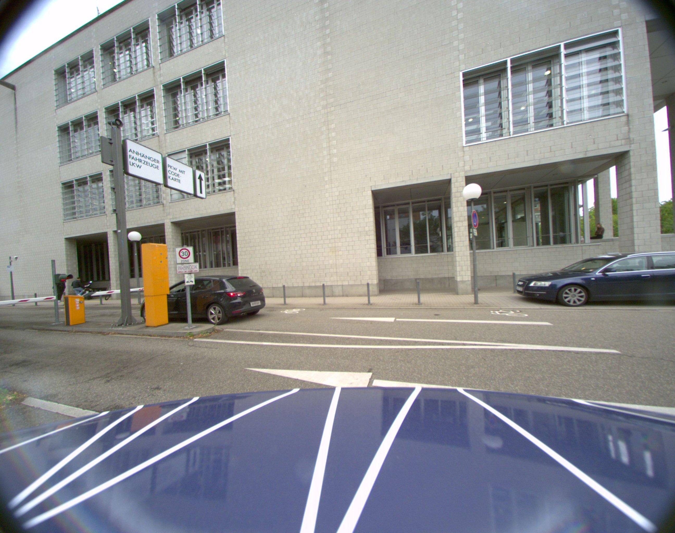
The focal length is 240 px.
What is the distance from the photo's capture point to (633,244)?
804 cm

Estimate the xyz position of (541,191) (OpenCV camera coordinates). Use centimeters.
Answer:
(1113, -427, 1299)

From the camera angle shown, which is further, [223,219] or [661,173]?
[223,219]

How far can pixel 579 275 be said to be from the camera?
6.92 metres

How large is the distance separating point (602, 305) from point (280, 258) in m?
12.0

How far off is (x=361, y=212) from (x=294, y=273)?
173 inches

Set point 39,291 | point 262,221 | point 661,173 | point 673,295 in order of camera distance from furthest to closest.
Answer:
1. point 39,291
2. point 262,221
3. point 661,173
4. point 673,295

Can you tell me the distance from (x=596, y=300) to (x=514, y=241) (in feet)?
18.1

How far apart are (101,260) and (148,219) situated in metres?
11.7

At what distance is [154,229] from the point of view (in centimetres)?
1613

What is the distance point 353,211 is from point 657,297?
31.0ft

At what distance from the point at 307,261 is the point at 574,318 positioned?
31.3 ft

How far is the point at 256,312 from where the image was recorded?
24.3 feet

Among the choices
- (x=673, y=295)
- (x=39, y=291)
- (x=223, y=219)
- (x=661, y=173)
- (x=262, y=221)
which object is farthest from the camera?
(x=39, y=291)

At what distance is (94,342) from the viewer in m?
6.03

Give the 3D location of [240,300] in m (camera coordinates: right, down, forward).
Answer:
(-2.84, 0.90, 6.88)

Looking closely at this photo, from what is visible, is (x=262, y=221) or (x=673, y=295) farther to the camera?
(x=262, y=221)

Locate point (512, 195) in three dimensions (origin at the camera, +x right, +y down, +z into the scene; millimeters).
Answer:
(9921, -4193, 13539)

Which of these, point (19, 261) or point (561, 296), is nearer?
point (561, 296)

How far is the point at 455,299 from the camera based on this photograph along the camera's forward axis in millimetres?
9061

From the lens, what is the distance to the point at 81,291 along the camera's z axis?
1752 centimetres

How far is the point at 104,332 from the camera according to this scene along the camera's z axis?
21.7 ft

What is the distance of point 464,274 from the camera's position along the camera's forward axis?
31.1 feet
